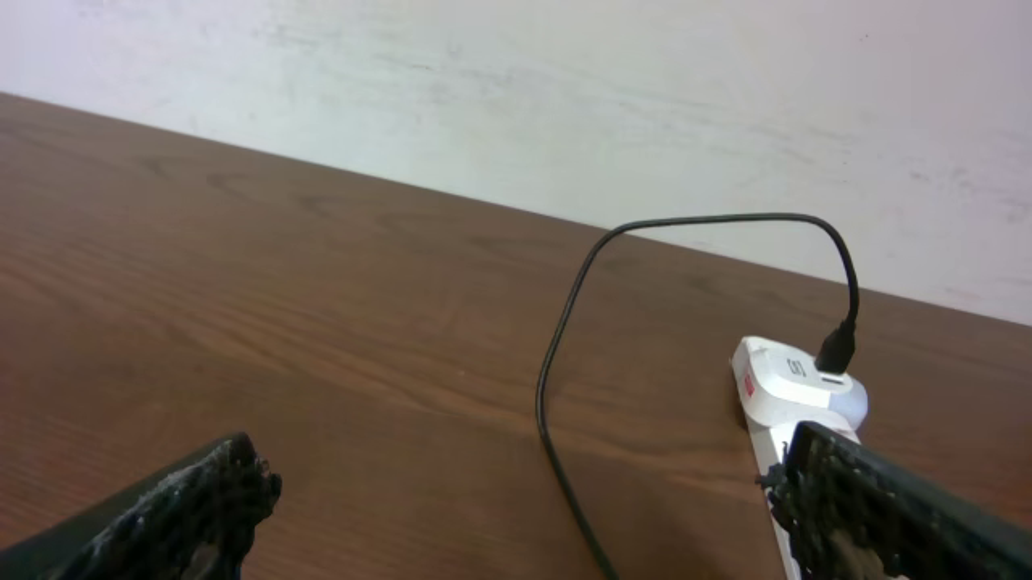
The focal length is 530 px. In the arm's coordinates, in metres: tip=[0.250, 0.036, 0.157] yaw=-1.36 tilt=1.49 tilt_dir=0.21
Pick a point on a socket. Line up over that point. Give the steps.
Socket: pixel (789, 382)
Going straight down, the gripper lands: below the image
Error right in the image ≈ 0.185 m
Error up in the image ≈ 0.189 m
Image right, in the arm's axes = (cos(yaw), sin(yaw)) = (cos(-1.36), sin(-1.36)) = (0.209, -0.978)
Image up, in the arm's axes = (-sin(yaw), cos(yaw)) = (0.978, 0.209)
Move = error right × image right + error up × image up = 0.185 × (0.209, -0.978) + 0.189 × (0.978, 0.209) = (0.224, -0.141) m
Target = tip + move = (0.250, 0.036) + (0.224, -0.141) = (0.474, -0.105) m
Distance to move = √(0.224² + (-0.141)²) = 0.265 m
Lined up already (within 0.02 m)? 0.265 ≥ 0.02, so no
